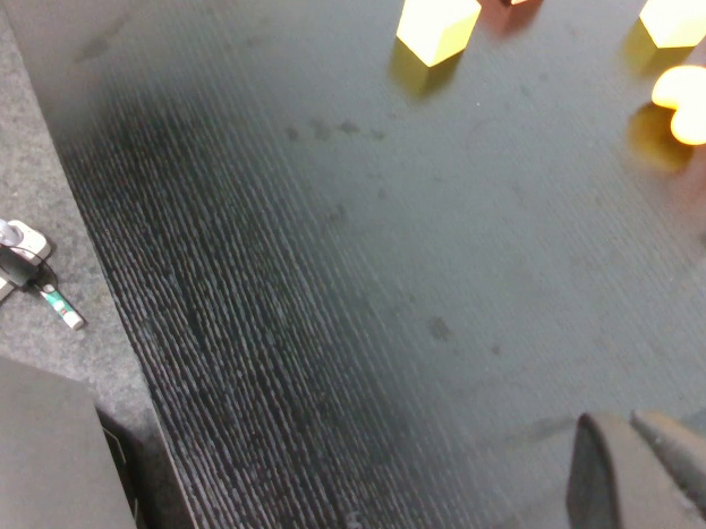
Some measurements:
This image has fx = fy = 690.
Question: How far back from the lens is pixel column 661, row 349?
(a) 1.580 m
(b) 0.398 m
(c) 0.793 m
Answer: b

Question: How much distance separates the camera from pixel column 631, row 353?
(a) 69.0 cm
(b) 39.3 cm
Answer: b

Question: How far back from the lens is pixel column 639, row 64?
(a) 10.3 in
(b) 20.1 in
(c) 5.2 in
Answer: b

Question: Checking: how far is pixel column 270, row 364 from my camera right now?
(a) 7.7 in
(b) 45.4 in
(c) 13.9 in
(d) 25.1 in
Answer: c

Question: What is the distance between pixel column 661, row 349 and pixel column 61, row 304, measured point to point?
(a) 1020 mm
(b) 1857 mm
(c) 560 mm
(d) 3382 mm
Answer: a

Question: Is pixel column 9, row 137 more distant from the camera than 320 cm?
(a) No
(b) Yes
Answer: a

